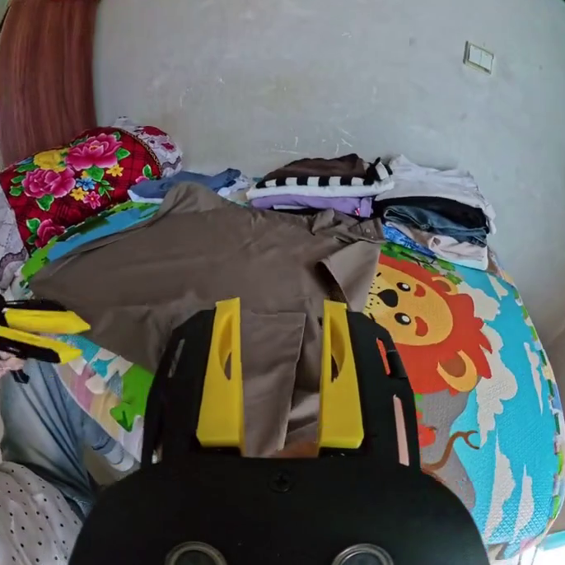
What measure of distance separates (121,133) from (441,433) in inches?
56.13

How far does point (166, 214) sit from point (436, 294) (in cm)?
77.1

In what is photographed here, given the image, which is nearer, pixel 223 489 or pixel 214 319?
pixel 223 489

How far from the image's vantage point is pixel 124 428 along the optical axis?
200 millimetres

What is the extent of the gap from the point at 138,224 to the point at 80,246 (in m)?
0.186

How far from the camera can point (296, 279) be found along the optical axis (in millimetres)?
429

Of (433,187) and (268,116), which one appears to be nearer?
(433,187)

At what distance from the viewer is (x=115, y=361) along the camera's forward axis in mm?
269

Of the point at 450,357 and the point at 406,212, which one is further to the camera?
the point at 406,212

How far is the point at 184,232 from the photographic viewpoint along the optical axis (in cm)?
58.2

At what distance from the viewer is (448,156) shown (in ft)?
2.118

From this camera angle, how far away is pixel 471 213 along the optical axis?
0.449 meters

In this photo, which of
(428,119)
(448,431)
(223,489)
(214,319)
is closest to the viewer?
(223,489)

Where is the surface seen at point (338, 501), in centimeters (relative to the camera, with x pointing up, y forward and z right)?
(-4.8, 3.6, 1.3)

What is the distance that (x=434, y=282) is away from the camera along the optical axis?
45.7cm

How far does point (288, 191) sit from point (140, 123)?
1.076 meters

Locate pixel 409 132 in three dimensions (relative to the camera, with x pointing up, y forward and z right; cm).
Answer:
(53.9, 66.0, 44.6)

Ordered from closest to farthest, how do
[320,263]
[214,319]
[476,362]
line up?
[214,319] → [476,362] → [320,263]

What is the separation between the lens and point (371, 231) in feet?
1.949

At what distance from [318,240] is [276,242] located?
0.100 meters

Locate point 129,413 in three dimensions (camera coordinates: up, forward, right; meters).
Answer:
(-0.154, 0.214, -0.185)

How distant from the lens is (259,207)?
0.707 m

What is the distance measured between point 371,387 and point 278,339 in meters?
0.253
